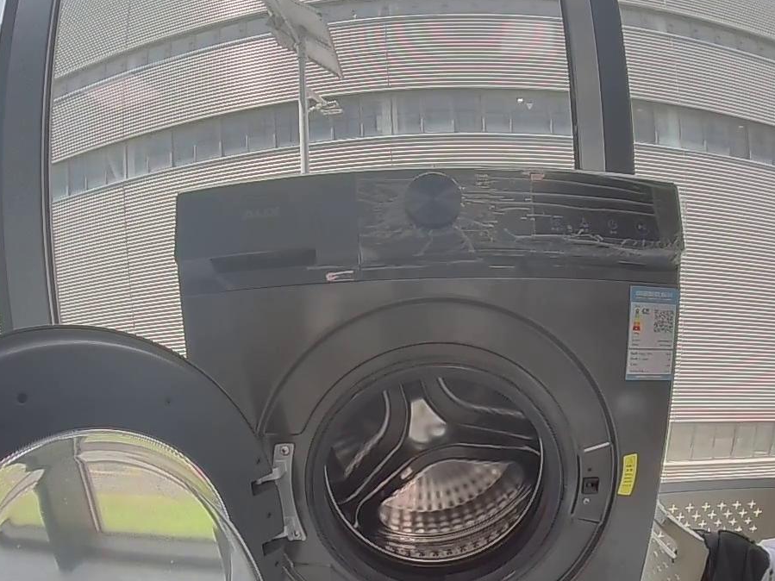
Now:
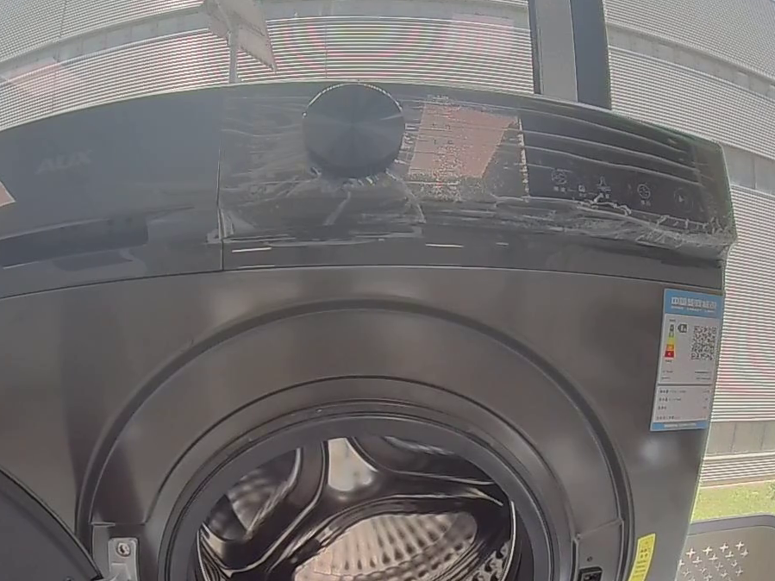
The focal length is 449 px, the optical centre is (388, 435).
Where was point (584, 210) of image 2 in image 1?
[571, 240]
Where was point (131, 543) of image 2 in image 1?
[290, 447]
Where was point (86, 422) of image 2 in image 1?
[269, 369]
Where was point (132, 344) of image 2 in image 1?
[302, 322]
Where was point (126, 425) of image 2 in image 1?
[295, 371]
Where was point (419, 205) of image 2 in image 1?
[471, 243]
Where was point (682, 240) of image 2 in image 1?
[640, 254]
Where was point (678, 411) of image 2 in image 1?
[646, 367]
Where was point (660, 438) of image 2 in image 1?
[635, 387]
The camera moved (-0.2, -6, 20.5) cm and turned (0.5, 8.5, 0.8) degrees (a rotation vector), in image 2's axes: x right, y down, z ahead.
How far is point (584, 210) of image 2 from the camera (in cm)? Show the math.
Same point in image 1: (571, 240)
Lens distortion: too large to triangulate
Depth by eye ≈ 26.4 cm
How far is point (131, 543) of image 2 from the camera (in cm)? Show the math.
Same point in image 1: (290, 447)
Lens distortion: too large to triangulate
Depth by eye ≈ 30.9 cm
